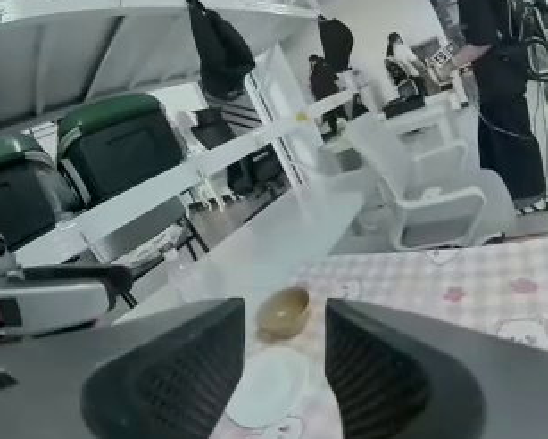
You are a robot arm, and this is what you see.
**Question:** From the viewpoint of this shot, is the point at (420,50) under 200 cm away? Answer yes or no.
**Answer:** No

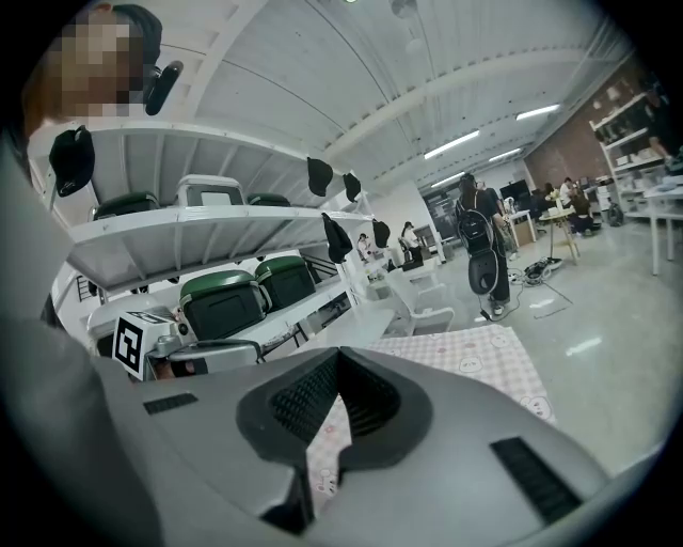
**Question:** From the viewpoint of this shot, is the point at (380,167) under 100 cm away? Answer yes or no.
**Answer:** No

